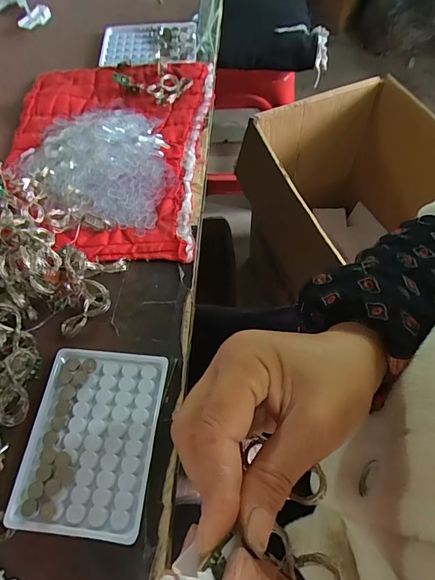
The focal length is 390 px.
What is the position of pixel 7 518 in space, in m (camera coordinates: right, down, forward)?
(-0.146, 0.159, 0.272)

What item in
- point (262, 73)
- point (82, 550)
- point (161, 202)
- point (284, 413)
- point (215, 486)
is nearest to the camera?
point (215, 486)

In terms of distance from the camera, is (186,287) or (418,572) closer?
(418,572)

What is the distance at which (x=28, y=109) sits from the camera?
48.2 cm

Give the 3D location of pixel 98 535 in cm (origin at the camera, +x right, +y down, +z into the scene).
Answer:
(-8.1, 16.7, 26.6)

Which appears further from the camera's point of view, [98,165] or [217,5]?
[217,5]

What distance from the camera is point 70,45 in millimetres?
632

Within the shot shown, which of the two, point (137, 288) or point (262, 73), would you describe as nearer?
point (137, 288)

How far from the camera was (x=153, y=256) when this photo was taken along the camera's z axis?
378mm

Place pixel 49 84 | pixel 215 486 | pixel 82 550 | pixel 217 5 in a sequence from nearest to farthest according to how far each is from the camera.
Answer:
pixel 215 486, pixel 82 550, pixel 49 84, pixel 217 5

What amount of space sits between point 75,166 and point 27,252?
0.133 metres

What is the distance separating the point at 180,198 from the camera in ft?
1.344

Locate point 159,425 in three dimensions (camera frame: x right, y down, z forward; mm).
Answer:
(-46, 106, 307)

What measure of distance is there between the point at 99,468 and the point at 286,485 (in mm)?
172

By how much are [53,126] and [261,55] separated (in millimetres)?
590

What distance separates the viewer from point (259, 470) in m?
0.175

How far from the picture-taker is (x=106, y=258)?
0.380m

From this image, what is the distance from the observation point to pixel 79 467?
288 mm

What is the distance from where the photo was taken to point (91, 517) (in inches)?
10.75

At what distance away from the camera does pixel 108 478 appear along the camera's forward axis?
28.6 cm

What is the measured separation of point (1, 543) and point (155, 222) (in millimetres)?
287

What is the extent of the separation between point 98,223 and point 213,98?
0.231 meters

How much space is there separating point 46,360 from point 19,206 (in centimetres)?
15.9
